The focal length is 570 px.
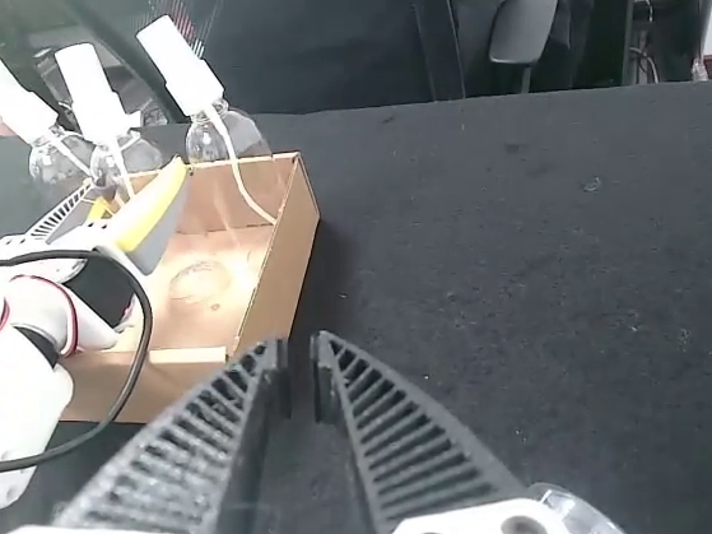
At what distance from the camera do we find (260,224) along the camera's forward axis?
36.6 cm

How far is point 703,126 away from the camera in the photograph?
34.8cm

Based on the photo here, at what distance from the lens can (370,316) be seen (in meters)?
0.304

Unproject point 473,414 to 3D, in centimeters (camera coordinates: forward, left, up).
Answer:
(24.7, -5.1, -6.4)

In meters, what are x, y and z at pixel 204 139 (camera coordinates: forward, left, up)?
(0.306, 0.080, 0.068)

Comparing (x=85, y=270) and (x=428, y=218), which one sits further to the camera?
(x=428, y=218)

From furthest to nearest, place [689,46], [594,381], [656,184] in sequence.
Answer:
[689,46]
[656,184]
[594,381]

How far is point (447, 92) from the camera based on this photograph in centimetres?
57.2

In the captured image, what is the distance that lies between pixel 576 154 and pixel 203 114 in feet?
0.737

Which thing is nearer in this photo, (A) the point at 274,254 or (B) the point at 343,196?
(A) the point at 274,254

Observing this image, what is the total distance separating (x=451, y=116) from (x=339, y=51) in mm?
208

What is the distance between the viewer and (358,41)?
1.852 ft

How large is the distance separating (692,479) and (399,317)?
5.66 inches

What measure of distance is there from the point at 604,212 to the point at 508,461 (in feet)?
0.523

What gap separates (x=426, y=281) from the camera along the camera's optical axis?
31.4cm

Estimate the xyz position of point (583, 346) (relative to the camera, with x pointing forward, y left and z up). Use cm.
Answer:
(25.9, -10.3, -3.6)

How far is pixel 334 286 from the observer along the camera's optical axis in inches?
12.88

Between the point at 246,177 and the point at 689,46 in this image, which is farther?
the point at 689,46

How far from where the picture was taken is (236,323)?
12.73 inches

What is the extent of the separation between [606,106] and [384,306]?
21.2 centimetres

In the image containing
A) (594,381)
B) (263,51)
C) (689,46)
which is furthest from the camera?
(689,46)

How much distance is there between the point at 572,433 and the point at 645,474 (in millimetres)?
29

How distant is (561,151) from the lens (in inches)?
14.44
